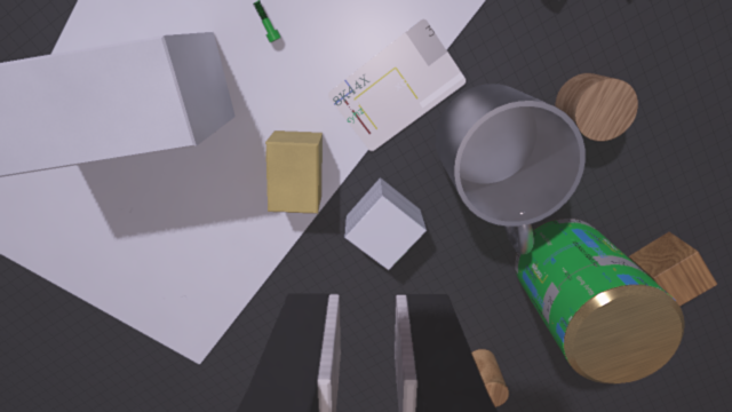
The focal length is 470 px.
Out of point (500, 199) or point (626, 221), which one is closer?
point (500, 199)

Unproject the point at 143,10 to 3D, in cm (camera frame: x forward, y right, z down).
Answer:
(31.9, -15.1, -13.2)

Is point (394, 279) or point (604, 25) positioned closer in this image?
point (604, 25)

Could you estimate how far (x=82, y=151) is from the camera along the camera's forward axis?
0.263 metres

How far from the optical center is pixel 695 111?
0.349 m

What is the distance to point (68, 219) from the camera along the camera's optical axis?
1.229ft

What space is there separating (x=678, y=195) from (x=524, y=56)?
0.171m

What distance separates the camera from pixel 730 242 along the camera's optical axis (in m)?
0.389

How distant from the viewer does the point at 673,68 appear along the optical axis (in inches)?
13.29

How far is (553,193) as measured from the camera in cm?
30.2

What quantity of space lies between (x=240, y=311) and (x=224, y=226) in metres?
0.081

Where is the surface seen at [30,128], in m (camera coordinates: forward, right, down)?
(0.258, -0.184, -0.042)

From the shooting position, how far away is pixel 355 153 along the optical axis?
35.7 centimetres

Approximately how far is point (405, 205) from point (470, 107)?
8.9 cm

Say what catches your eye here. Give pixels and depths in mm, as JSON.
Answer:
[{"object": "block", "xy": [294, 172], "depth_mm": 323}, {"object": "can", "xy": [598, 303], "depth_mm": 281}, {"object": "card", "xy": [397, 85], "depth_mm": 338}, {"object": "bolt", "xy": [267, 23], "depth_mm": 316}, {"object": "cube", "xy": [384, 224], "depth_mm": 335}, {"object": "mug", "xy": [510, 157], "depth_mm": 357}]

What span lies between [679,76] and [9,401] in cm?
63.5

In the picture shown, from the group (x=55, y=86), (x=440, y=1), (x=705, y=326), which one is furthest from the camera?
(x=705, y=326)

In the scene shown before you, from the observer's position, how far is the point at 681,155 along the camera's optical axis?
36.1 centimetres
